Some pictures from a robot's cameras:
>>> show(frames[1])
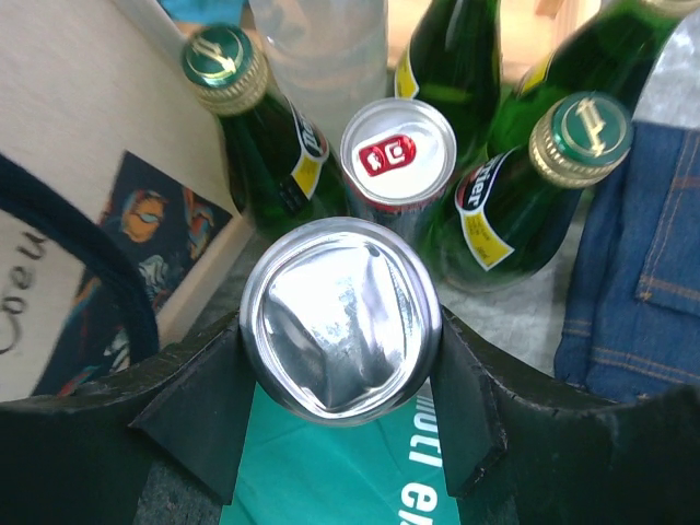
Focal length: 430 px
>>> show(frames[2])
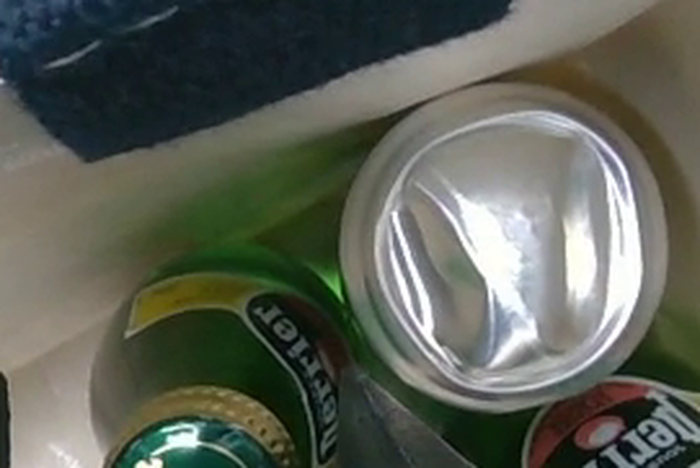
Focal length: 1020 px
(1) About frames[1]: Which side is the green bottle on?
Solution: right
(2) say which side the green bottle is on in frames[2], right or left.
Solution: left
